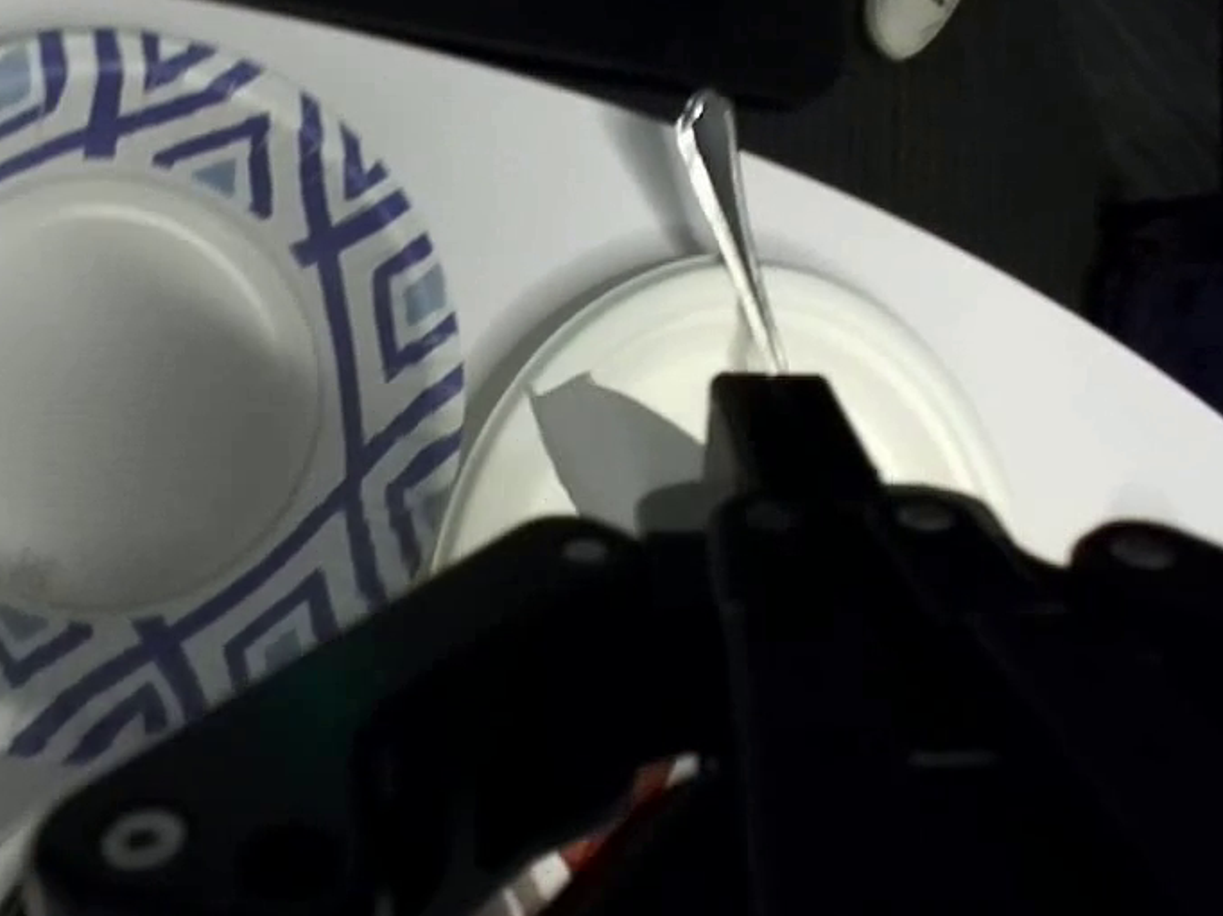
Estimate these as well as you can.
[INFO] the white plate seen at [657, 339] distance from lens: 15 inches
